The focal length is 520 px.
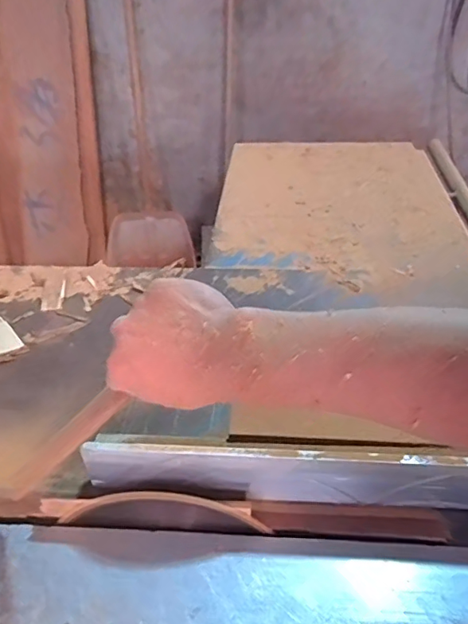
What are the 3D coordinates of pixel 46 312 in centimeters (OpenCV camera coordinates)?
(-32.0, 0.3, 89.5)

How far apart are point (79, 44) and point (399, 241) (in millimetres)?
1582

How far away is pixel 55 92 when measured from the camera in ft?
6.508

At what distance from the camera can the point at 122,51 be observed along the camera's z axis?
6.858 ft

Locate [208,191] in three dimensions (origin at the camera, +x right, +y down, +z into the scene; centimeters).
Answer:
(-11.6, -54.2, 241.7)

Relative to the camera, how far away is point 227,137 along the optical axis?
226.0 cm

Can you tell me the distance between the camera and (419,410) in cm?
25.8

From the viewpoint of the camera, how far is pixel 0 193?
2.117 metres

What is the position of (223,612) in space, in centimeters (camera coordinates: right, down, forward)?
(-1.0, 29.4, 48.3)

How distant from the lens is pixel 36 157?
2087 millimetres

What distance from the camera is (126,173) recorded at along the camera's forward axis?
7.968ft

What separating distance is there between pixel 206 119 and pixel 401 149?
3.557ft

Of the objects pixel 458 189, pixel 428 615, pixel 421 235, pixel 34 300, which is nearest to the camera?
pixel 428 615

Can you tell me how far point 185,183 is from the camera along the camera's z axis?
7.883ft

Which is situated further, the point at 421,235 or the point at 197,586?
the point at 421,235

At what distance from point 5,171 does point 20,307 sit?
4.624ft

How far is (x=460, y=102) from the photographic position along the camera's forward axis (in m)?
2.046

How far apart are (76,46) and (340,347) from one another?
211.4 centimetres

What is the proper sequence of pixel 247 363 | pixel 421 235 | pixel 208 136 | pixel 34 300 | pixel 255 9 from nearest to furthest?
pixel 247 363 → pixel 34 300 → pixel 421 235 → pixel 255 9 → pixel 208 136

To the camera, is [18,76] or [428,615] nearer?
[428,615]

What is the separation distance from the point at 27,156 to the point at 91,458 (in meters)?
1.822

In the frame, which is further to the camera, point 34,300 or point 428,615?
point 34,300

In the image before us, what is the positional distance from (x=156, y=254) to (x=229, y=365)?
207.3cm
